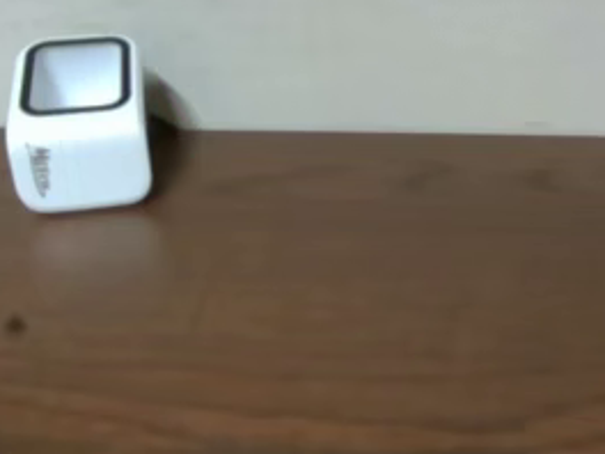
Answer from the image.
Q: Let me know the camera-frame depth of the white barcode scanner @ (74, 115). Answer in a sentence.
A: From the lens, the white barcode scanner @ (74, 115) is about 471 mm away.
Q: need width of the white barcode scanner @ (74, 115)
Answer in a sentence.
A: The physical width of the white barcode scanner @ (74, 115) comes out to 86 mm.
